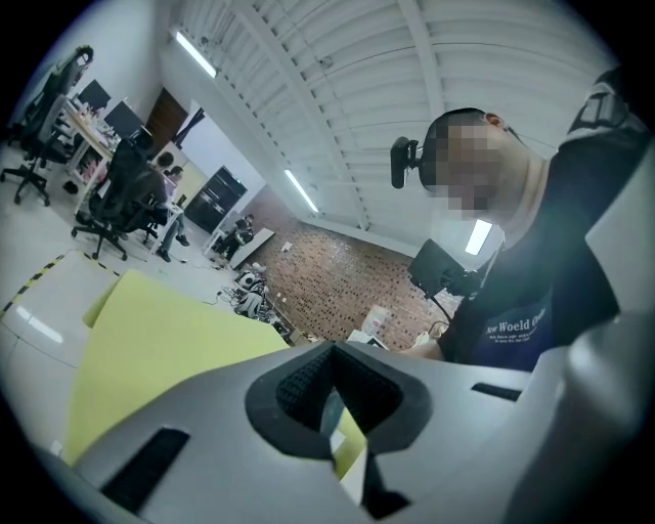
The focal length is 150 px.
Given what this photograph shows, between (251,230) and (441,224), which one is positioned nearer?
(441,224)

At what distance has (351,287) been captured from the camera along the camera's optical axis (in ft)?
9.776

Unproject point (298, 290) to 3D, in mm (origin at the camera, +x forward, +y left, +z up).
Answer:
(3497, 744, -611)

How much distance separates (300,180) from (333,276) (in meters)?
2.482

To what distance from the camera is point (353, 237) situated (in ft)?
11.674

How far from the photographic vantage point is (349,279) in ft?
10.104

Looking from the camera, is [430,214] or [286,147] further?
[286,147]

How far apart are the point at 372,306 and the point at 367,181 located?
2.160m

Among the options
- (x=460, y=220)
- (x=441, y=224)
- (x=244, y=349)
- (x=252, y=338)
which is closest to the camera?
(x=244, y=349)

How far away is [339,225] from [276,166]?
7.020ft

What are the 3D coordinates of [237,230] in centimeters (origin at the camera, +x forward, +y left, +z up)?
(340.4, 225.6, 80.4)

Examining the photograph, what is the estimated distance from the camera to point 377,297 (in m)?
2.668

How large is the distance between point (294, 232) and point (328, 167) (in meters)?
2.443

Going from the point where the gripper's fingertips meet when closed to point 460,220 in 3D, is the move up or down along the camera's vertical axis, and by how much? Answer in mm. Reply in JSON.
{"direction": "up", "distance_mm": 690}

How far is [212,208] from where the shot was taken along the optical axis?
654.9 cm

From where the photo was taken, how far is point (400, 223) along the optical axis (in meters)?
2.812

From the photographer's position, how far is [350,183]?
2.473m

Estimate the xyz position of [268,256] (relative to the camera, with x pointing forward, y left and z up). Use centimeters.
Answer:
(462.5, 192.9, 23.0)

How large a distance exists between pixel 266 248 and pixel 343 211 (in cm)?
281.1

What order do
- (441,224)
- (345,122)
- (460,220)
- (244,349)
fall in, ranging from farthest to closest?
(441,224) > (460,220) > (345,122) > (244,349)

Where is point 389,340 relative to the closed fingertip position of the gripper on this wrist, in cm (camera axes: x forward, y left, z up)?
(211.5, -92.2, -116.2)

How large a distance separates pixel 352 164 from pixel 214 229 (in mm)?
8053

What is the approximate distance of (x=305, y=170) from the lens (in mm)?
3066

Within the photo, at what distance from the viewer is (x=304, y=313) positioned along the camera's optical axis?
3.130 m

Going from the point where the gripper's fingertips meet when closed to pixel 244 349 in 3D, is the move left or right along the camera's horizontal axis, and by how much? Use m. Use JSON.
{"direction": "left", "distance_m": 0.282}

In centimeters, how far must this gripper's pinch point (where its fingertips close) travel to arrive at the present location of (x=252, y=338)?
54.8

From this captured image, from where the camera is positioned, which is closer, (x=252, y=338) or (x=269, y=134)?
(x=252, y=338)
